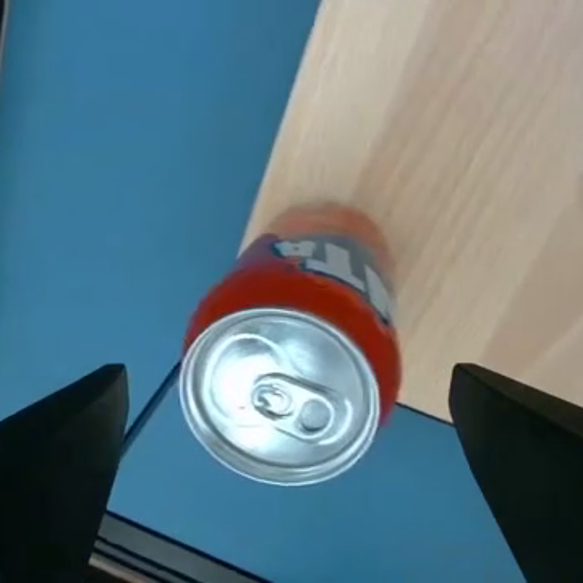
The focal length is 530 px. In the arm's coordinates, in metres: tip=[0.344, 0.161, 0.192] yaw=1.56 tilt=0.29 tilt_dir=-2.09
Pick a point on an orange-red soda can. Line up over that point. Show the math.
Orange-red soda can: at (289, 381)
Where the gripper would land: (310, 343)
Error right in the picture ≈ -0.006 m
Error up in the picture ≈ -0.011 m
Picture right, in the arm's axes = (cos(yaw), sin(yaw)) = (cos(1.56), sin(1.56)) = (0.011, 1.000)
Picture up, in the arm's axes = (-sin(yaw), cos(yaw)) = (-1.000, 0.011)
Move = error right * picture right + error up * picture up = -0.006 * (0.011, 1.000) + (-0.011) * (-1.000, 0.011) = (0.011, -0.006) m
Goal = tip + move = (0.344, 0.161) + (0.011, -0.006) = (0.355, 0.155) m
Length of the move = sqrt(0.011^2 + (-0.006)^2) = 0.013 m
Lined up to begin with (within 0.02 m)? 0.013 < 0.02, so yes
